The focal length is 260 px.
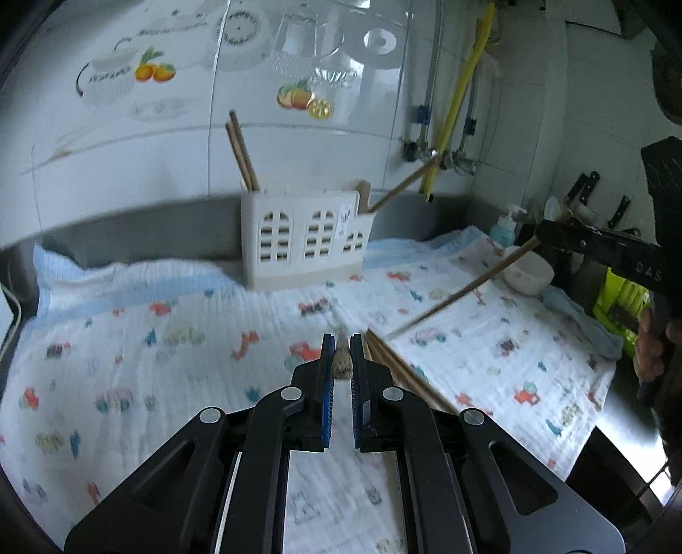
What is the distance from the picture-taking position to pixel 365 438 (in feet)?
0.20

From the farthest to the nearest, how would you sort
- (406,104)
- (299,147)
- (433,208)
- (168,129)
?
(433,208)
(406,104)
(299,147)
(168,129)

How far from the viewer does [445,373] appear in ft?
0.89

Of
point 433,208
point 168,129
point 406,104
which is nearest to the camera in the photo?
point 168,129

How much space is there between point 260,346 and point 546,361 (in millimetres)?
401

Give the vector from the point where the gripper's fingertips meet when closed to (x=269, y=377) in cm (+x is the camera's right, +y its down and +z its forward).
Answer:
(-7.3, 6.6, 10.9)

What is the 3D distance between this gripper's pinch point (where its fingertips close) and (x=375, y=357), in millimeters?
163

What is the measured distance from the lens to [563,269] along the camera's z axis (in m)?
0.45

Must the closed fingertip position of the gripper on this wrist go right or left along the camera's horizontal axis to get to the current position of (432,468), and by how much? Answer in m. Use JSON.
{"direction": "right", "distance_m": 0.020}

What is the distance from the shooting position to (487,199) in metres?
0.62

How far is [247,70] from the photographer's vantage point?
0.909 feet

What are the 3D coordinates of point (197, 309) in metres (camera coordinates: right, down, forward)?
(-0.188, 0.044, 0.301)

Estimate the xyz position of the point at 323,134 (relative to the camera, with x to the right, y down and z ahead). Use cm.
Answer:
(-3.3, -23.6, 39.5)

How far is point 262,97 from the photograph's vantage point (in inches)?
12.35

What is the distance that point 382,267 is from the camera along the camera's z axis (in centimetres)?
46.6

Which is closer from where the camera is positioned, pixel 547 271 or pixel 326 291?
pixel 326 291

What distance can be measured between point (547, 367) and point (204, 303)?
0.49 meters

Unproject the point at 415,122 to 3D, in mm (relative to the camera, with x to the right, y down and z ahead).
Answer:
(150, -316, 463)

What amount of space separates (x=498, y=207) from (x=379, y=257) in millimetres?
385

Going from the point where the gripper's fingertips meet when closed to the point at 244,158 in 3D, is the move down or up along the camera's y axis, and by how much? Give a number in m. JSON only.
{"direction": "up", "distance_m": 0.158}

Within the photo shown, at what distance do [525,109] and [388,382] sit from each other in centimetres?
72.2

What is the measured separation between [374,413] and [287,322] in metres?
0.25

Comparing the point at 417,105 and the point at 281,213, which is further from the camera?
the point at 417,105

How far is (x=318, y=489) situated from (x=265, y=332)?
0.604ft

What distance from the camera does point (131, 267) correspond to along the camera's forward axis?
292 millimetres

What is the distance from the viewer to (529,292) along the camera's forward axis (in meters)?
0.44

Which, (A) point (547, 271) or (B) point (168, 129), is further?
(A) point (547, 271)
